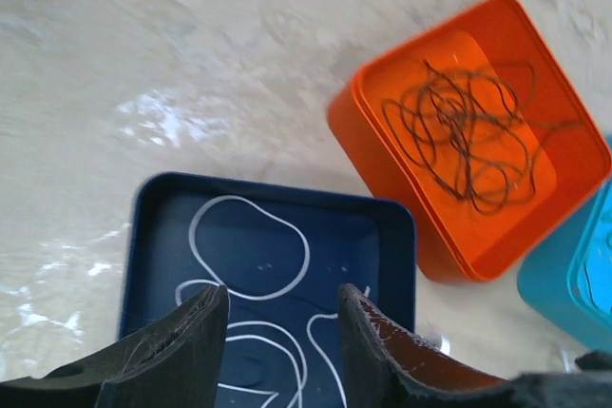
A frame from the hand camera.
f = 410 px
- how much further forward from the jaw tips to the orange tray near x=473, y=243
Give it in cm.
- Approx. 14.8 centimetres.
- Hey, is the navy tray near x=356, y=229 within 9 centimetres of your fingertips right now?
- no
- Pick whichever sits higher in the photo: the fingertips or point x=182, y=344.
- The fingertips.
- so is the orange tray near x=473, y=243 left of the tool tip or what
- no
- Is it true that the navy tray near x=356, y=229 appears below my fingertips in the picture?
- No.
